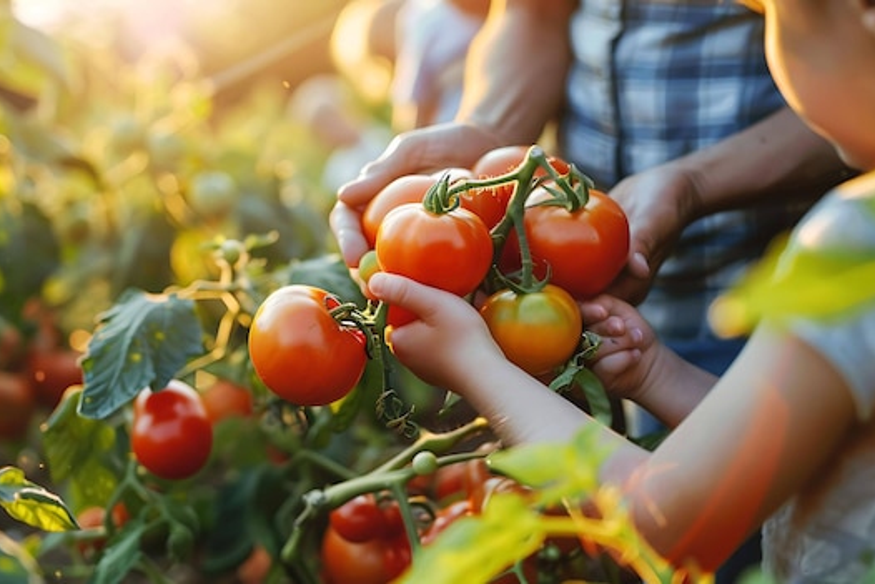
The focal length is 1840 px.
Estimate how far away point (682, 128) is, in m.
1.386
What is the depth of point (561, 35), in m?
1.478
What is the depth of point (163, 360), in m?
1.192
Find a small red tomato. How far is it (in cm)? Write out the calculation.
Position in the image: (305, 346)
Edges: (268, 296), (341, 396)
Size in the image = √((341 − 268)² + (396 − 296)²) = 124 px
Real size ≈ 7.0 cm
Depth = focal length × real size / size in the image = 1840 × 7.0 / 124 = 103.9 cm
